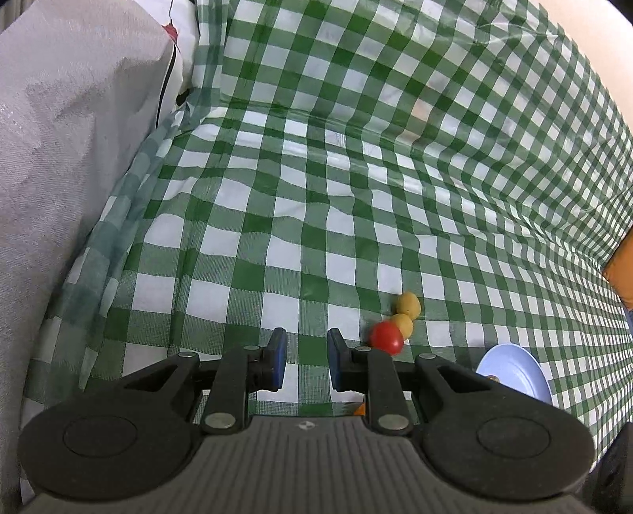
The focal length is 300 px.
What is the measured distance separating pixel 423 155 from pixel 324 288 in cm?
34.5

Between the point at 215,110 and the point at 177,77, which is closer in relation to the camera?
the point at 177,77

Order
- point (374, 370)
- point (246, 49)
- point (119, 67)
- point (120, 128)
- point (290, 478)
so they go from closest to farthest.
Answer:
1. point (290, 478)
2. point (374, 370)
3. point (119, 67)
4. point (120, 128)
5. point (246, 49)

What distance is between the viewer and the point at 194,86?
30.7 centimetres

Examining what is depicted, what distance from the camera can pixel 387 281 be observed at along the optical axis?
0.310 metres

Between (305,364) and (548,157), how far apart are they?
0.639 metres

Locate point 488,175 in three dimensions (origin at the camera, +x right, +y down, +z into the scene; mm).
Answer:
(365, -179, 497)

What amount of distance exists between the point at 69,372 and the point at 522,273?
605mm

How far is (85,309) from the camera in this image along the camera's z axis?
15.9 centimetres

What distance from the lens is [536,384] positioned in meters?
0.285

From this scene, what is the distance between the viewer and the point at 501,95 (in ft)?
1.224

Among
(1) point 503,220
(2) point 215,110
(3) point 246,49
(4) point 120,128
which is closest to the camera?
(4) point 120,128

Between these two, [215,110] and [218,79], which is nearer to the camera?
[218,79]

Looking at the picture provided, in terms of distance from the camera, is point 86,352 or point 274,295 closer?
point 86,352

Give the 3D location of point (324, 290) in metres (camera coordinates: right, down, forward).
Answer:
(0.015, 0.025, 0.272)

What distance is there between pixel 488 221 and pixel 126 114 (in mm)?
550

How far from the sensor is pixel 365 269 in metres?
0.306

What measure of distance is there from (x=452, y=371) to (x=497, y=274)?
0.393m

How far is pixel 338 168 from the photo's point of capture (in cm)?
37.9

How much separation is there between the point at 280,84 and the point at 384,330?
0.355 metres

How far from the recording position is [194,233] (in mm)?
247

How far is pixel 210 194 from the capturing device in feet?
0.900

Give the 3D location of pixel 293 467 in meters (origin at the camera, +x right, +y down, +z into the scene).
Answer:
(-0.003, 0.039, 0.047)
